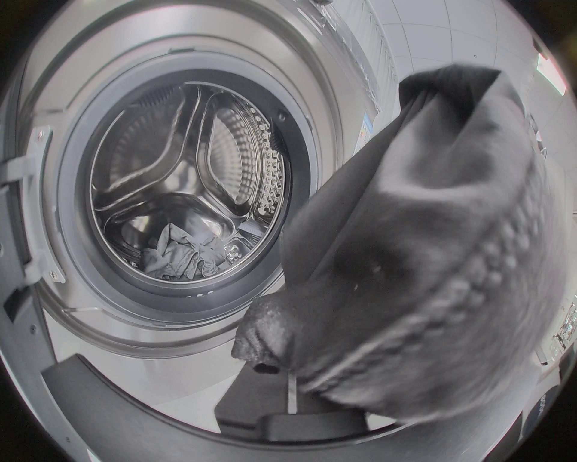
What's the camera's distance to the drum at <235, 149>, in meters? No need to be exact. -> ~0.42 m.
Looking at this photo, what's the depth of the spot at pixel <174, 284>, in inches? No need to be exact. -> ~9 in.
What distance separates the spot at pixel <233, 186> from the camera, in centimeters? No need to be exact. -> ~46 cm.
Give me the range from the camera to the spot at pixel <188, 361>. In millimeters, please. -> ~186 mm.
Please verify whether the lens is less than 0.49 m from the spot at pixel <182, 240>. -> Yes.
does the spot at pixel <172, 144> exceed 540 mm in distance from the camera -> No.
